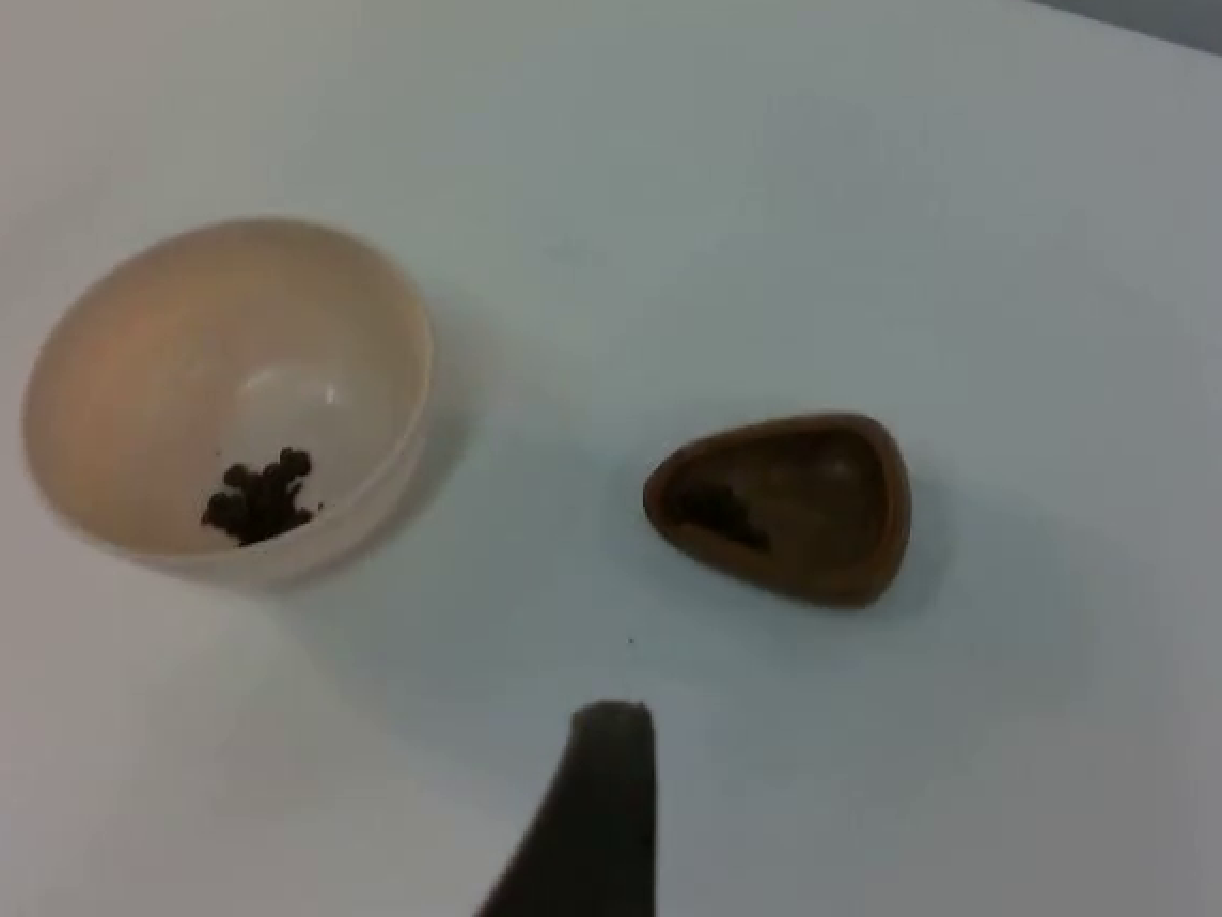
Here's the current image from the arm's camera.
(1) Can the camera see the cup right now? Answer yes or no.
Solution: yes
